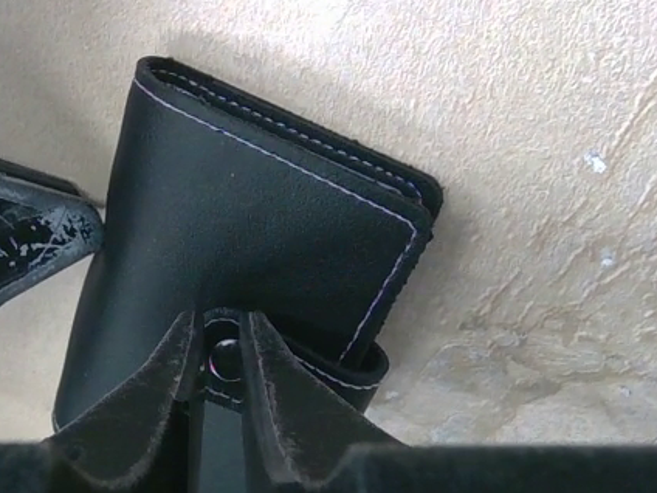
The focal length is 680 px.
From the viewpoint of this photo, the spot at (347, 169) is 6 inches away.
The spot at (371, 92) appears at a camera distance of 6 inches.
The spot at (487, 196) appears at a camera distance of 6 inches.
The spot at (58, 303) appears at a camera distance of 8 inches.
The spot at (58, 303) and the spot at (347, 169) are 4 inches apart.
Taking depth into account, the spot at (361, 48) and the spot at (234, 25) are 1 inch apart.
